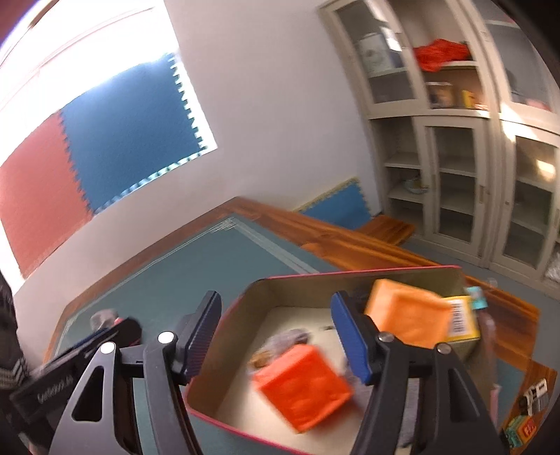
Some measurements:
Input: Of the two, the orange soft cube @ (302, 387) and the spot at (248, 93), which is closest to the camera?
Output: the orange soft cube @ (302, 387)
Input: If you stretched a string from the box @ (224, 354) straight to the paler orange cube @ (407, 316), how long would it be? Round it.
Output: 7 inches
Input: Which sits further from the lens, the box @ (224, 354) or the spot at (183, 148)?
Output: the spot at (183, 148)
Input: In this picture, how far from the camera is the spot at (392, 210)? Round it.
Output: 57 inches
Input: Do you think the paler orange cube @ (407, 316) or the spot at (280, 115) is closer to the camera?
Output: the paler orange cube @ (407, 316)
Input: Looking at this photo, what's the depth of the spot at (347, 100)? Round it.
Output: 41 inches
